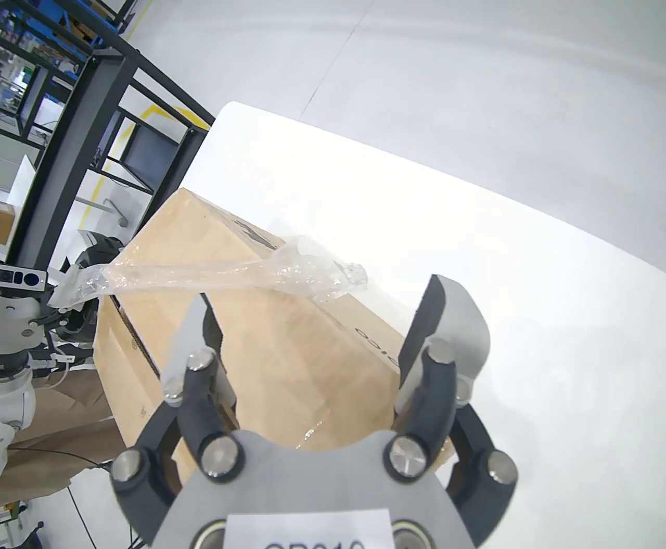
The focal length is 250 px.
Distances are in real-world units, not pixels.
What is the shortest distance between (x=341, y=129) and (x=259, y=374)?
1.123 meters

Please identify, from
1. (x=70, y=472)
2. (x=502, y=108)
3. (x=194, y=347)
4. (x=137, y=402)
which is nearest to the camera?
(x=194, y=347)

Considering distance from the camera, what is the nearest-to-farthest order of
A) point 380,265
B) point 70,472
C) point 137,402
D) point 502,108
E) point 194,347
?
point 194,347 → point 137,402 → point 380,265 → point 70,472 → point 502,108

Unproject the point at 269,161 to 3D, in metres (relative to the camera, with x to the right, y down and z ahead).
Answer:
(-0.094, -0.198, 0.426)

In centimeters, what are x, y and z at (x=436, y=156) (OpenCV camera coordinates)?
(39.8, -42.2, 85.6)

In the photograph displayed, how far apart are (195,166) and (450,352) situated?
1.978 feet

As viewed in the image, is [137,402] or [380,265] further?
[380,265]

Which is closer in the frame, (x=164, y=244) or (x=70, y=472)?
(x=164, y=244)

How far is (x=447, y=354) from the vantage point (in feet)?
0.249

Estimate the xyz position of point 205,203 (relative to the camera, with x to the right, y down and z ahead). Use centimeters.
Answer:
(-11.0, -6.7, 23.0)

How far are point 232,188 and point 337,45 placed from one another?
3.970 ft

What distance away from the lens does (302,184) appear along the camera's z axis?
15.24 inches

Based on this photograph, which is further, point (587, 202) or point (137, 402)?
point (587, 202)

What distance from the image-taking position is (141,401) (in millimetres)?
212

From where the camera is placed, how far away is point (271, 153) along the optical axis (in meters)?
0.427

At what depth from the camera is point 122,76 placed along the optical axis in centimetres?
45.7

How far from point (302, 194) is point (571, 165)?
2.836ft

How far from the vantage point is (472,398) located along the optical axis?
24.9cm

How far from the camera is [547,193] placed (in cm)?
70.0

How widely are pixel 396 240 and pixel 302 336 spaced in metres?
0.198

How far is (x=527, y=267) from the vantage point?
24.1 cm

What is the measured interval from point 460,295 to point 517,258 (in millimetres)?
217

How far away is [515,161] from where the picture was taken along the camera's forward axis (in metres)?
0.754
